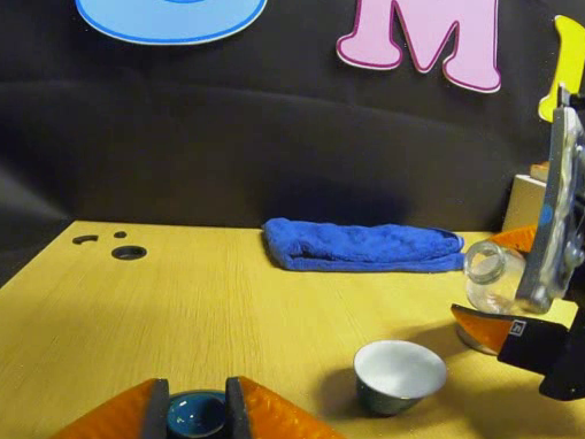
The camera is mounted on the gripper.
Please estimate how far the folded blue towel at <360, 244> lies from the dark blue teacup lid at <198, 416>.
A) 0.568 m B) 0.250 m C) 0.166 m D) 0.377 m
A
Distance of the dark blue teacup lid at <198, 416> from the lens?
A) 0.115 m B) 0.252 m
A
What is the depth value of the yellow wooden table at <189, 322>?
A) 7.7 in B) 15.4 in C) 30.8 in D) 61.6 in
B
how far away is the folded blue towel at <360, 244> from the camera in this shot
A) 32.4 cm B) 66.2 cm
B
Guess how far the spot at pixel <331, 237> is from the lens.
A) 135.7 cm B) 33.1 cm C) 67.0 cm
C
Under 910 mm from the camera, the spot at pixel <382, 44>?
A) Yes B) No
A
